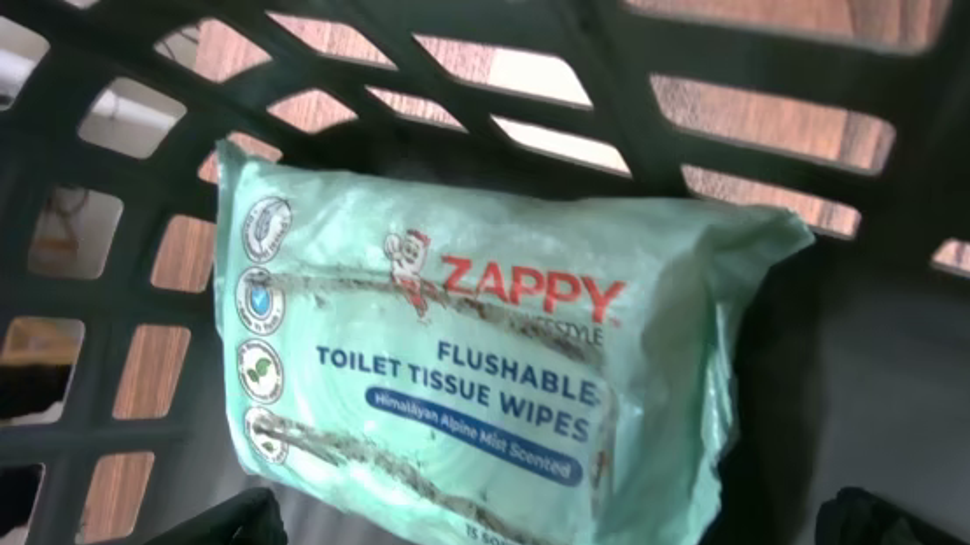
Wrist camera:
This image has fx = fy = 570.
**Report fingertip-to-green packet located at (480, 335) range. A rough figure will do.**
0.03 m

